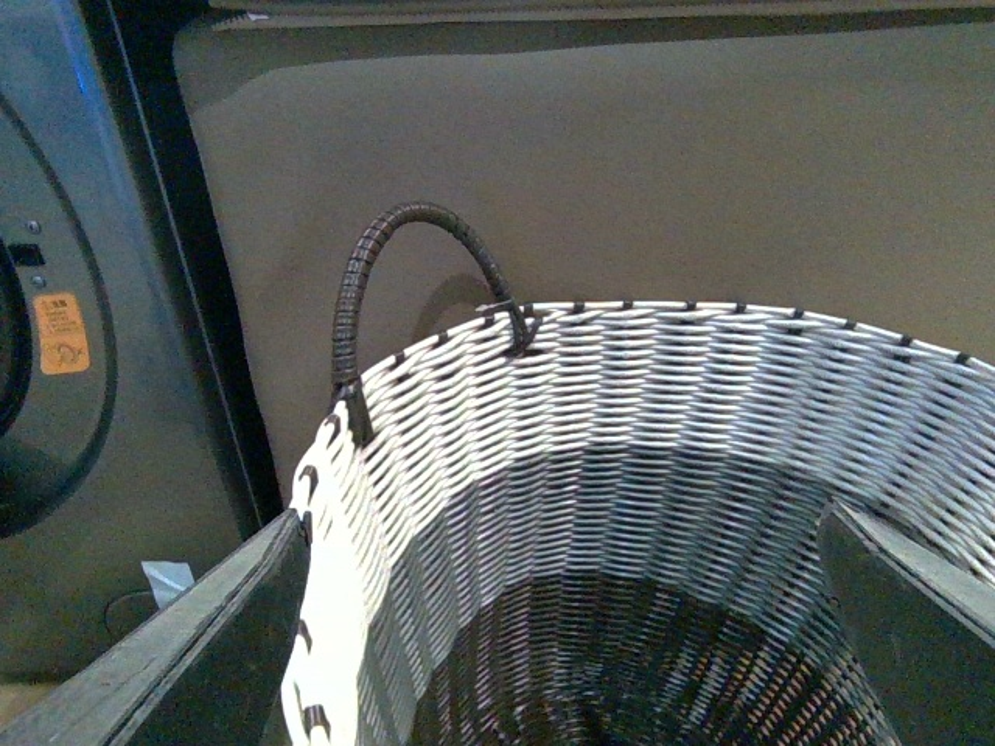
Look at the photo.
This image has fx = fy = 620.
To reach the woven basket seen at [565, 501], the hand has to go right.
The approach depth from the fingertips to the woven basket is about 24 cm.
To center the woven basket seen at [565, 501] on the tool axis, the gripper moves 4 cm to the right and 21 cm down.
